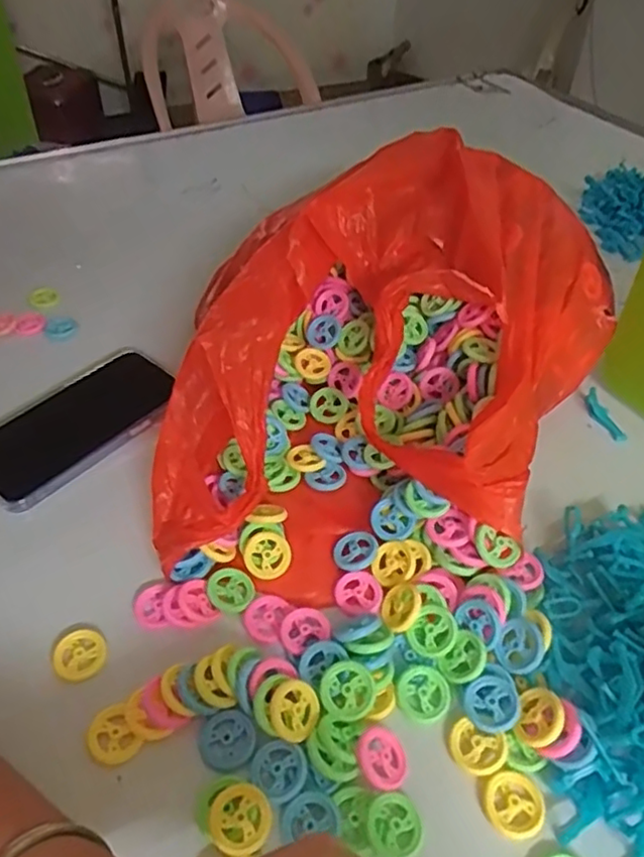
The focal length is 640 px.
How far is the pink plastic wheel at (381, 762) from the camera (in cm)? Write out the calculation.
Edge pixels: (381, 726), (381, 791)
True size: about 3.3 cm
Apparent size = 791 - 726 = 65 px
Distance = focal length * true size / apparent size = 640 * 3.3 / 65 = 32.5 cm
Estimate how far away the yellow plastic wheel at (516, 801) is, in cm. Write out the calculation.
Edge pixels: (513, 770), (513, 840)
True size: about 3.5 cm
Apparent size = 840 - 770 = 70 px
Distance = focal length * true size / apparent size = 640 * 3.5 / 70 = 32.0 cm
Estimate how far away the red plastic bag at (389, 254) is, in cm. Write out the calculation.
Edge pixels: (187, 348), (606, 348)
True size: about 29.9 cm
Apparent size = 606 - 187 = 419 px
Distance = focal length * true size / apparent size = 640 * 29.9 / 419 = 45.7 cm
